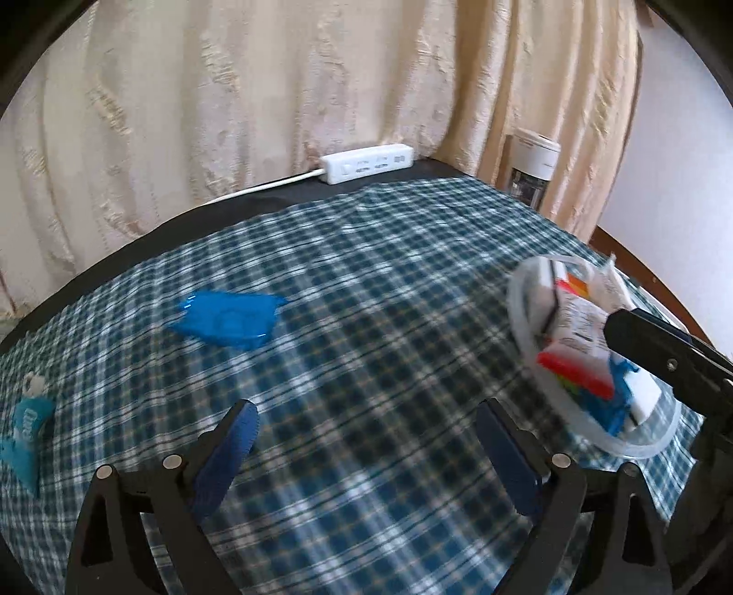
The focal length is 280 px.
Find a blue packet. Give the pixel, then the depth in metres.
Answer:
(227, 318), 0.195 metres

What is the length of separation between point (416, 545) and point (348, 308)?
18.2 centimetres

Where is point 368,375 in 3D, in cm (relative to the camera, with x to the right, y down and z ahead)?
(0.0, 3.7, 19.2)

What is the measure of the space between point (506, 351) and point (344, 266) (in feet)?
0.55

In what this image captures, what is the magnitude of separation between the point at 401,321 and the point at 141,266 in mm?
330

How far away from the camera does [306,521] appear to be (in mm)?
127

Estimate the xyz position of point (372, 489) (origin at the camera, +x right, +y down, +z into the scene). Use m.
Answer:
(0.002, 0.096, 0.142)

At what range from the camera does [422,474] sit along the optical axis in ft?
0.49

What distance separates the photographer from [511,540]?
11.6 cm

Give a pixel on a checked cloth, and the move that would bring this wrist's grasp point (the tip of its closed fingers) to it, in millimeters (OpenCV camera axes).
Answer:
(367,298), offset (-1, -55, 112)

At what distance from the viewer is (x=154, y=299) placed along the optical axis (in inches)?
9.24

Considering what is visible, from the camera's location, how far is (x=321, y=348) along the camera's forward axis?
206 millimetres

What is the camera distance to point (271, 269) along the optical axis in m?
0.27

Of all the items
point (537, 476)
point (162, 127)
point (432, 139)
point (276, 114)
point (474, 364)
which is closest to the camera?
point (537, 476)

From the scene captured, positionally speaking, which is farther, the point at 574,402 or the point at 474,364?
the point at 474,364

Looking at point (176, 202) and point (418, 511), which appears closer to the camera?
point (418, 511)

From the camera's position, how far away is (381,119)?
0.40 m

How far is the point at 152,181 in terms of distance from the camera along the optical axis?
27.0 cm

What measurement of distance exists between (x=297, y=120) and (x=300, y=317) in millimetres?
323
